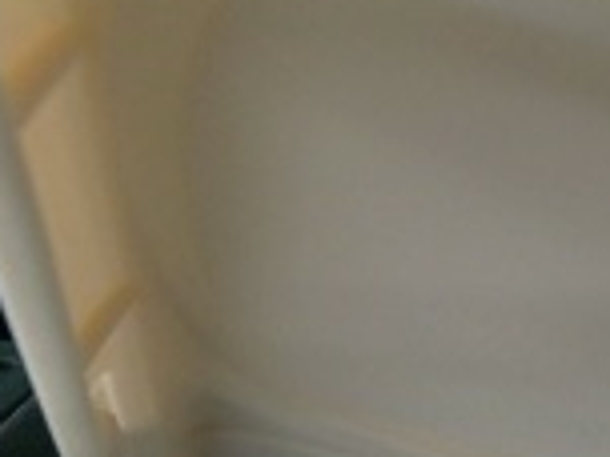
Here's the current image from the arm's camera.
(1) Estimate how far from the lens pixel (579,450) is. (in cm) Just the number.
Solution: 6.6
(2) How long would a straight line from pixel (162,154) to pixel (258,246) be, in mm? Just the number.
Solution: 9
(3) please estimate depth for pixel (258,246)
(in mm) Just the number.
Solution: 61
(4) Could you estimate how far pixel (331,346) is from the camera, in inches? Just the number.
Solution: 2.6
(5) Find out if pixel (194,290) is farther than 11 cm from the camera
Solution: no
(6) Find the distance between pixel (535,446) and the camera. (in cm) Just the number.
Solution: 6.7
